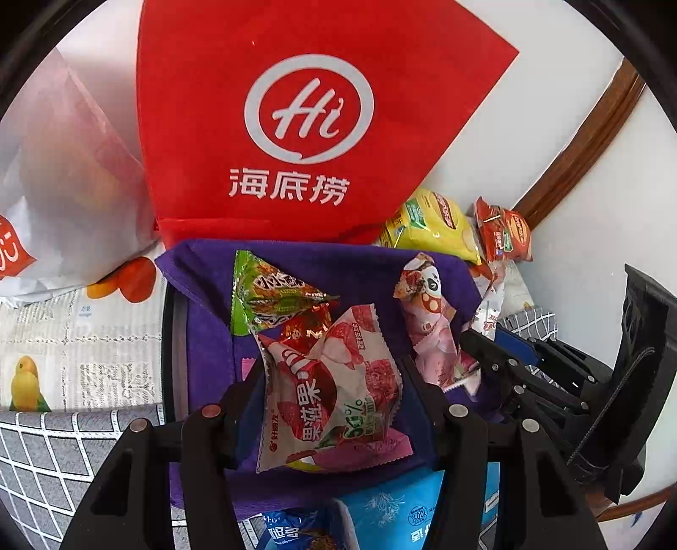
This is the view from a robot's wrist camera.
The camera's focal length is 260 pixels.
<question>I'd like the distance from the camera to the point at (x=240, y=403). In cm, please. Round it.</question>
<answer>Approximately 8 cm.</answer>
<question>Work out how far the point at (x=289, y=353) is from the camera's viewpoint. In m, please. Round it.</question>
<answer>Approximately 0.11 m.</answer>
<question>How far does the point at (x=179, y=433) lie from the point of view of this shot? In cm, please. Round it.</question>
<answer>Approximately 7 cm.</answer>
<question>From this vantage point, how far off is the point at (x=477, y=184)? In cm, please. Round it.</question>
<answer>Approximately 41 cm.</answer>
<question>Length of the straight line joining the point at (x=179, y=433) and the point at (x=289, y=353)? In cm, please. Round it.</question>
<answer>Approximately 6 cm.</answer>
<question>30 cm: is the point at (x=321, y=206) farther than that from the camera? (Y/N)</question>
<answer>N.</answer>
